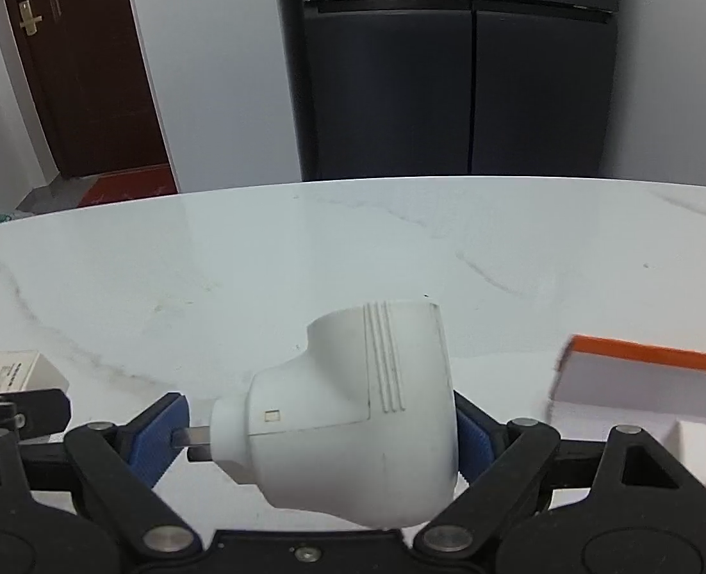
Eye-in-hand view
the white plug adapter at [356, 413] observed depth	0.10 metres.
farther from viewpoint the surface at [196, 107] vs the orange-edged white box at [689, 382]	The surface at [196, 107].
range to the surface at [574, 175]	1.22 metres.
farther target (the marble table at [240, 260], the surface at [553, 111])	The surface at [553, 111].
